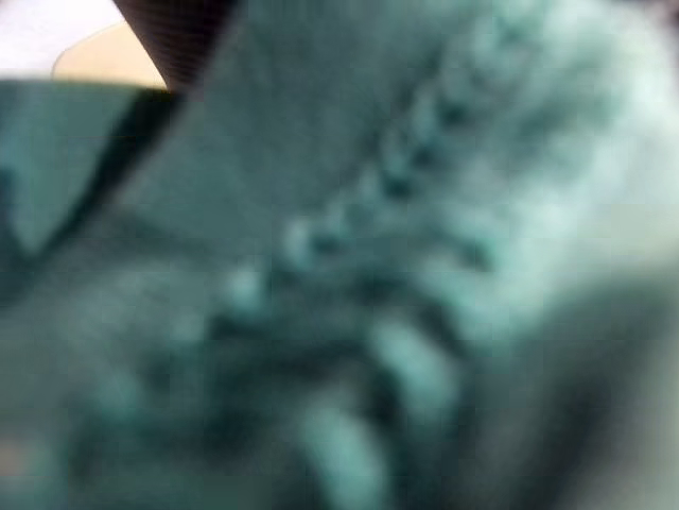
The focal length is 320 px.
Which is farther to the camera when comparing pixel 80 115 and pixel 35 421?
pixel 80 115

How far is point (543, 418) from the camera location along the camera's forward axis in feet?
0.17

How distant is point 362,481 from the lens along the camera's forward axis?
43 millimetres

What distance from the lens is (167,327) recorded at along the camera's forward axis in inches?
2.17

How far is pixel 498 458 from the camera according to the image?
47 millimetres

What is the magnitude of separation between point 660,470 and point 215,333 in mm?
66

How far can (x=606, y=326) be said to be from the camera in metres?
0.05

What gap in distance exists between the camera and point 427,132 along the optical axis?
0.191 ft

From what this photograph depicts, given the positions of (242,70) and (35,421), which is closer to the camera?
(35,421)

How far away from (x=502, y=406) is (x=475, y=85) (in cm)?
5.4

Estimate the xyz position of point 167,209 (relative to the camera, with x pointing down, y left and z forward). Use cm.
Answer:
(-1.0, 3.4, 6.0)

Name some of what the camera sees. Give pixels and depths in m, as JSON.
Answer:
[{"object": "teal cloth", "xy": [340, 267], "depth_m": 0.057}]

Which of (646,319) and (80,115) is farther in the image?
(80,115)

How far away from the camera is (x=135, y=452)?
0.04 m

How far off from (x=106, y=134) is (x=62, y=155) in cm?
3.8

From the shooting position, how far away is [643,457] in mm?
41

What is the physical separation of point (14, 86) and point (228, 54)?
2.07 inches

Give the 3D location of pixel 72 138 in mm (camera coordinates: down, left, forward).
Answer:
(-33, 71, 83)
